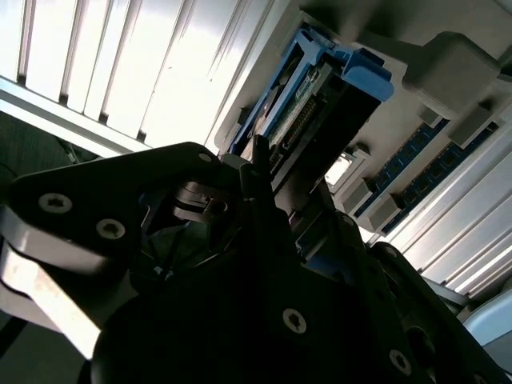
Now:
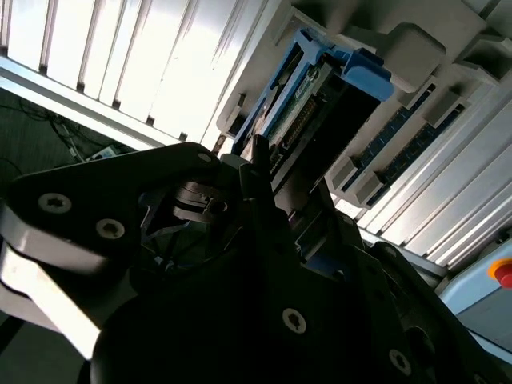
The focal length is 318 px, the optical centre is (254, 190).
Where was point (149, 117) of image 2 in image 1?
[140, 132]
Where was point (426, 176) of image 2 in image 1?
[447, 199]
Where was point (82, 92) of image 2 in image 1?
[65, 105]
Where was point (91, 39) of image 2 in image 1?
[74, 46]
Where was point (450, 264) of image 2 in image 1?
[471, 292]
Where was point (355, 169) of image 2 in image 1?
[370, 193]
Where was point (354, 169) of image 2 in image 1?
[369, 193]
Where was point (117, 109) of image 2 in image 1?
[104, 123]
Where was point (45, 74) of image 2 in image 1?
[23, 85]
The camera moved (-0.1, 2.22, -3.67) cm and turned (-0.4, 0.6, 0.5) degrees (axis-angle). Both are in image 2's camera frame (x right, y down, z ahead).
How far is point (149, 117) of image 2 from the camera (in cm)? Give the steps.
In image 1: (140, 132)
Lens distortion: small
With the camera's turn undone = (140, 132) rotated by (0.4, -0.6, -0.5) degrees = (136, 130)
Disparity in x = 136 - 149 = -13 px
Pixels from centre = 136 - 254 = -118 px
Depth = (focal length * move right - pixels from centre * move ahead) / disparity = (318 * (-0.1) - (-118) * (-3.67)) / (-13) = (-31.8 - 433.06) / (-13) = -464.86 / (-13) = 35.8 cm
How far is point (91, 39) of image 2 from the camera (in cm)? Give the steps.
In image 1: (74, 46)
Lens distortion: small
With the camera's turn undone = (74, 46) rotated by (0.4, -0.6, -0.5) degrees = (68, 44)
Disparity in x = 68 - 91 = -23 px
Pixels from centre = 68 - 254 = -186 px
Depth = (focal length * move right - pixels from centre * move ahead) / disparity = (318 * (-0.1) - (-186) * (-3.67)) / (-23) = (-31.8 - 682.62) / (-23) = -714.42 / (-23) = 31.1 cm
